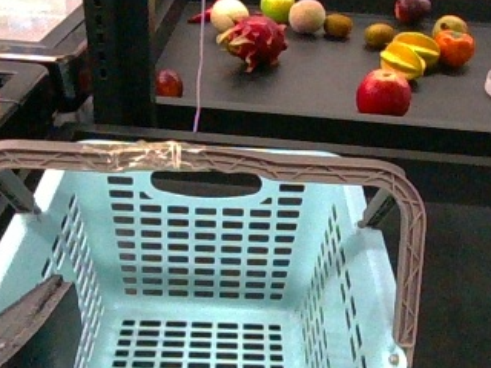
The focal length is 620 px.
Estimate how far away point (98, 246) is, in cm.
62.8
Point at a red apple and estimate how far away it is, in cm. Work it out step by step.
Location: (382, 91)
Opposite edges: (358, 89), (410, 94)
Apparent size = √((410 − 358)² + (94 − 89)²) = 52 px
True size ≈ 9.1 cm
Distance from the camera = focal length × true size / apparent size = 620 × 9.1 / 52 = 108.5 cm
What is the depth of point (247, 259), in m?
0.656
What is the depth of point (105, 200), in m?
0.609
